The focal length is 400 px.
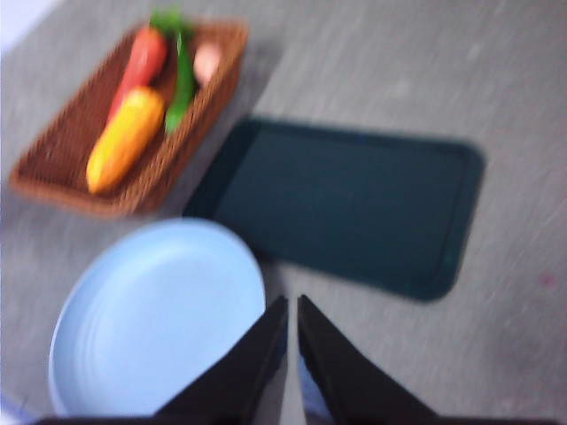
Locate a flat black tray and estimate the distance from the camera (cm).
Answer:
(346, 204), 37.5 cm

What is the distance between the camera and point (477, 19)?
46.7 centimetres

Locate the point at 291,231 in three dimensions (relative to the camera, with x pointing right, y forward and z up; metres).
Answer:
(0.001, 0.377, -0.019)

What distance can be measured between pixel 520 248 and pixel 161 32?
48.3 centimetres

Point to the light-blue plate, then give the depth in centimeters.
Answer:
[156,314], 37.0 centimeters

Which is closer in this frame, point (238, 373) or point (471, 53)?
point (238, 373)

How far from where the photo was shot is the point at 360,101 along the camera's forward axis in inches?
17.51

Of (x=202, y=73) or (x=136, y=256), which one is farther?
(x=202, y=73)

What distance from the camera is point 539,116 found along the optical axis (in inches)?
14.73

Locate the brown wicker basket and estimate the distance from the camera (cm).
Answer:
(53, 169), 48.0 cm

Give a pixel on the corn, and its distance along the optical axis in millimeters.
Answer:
(125, 138), 455 millimeters

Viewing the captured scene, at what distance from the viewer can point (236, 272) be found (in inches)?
14.25

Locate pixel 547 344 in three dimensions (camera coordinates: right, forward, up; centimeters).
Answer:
(17.7, 27.6, -9.2)

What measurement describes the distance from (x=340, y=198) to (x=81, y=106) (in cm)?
35.3

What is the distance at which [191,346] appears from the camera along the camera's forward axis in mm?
344

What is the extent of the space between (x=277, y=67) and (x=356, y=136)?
6.78 inches

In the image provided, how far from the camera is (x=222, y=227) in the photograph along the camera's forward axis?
0.403m

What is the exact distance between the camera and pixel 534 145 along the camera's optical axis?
0.360 m

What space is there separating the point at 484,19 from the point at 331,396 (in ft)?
1.692

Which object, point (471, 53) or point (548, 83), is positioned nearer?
point (548, 83)

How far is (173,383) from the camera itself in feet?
1.079
